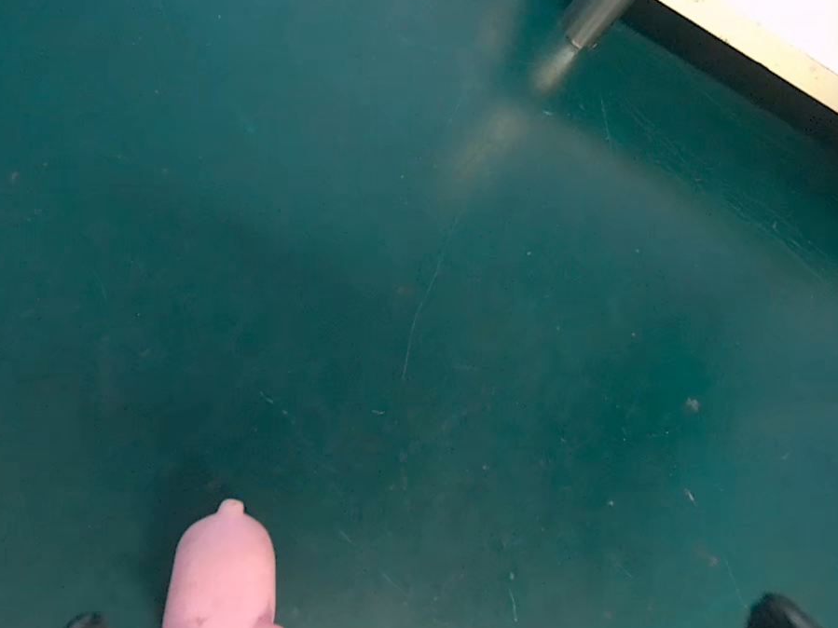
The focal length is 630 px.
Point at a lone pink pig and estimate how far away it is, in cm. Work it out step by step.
Position in the image: (221, 601)
Edges: (165, 605), (276, 591)
Size in the image = sqrt((276 - 165)^2 + (605 - 591)^2) = 112 px
Real size ≈ 3.0 cm
Distance from the camera = focal length * real size / size in the image = 630 * 3.0 / 112 = 16.9 cm
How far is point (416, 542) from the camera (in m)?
0.222
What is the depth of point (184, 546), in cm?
18.2
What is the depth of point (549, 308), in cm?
27.5
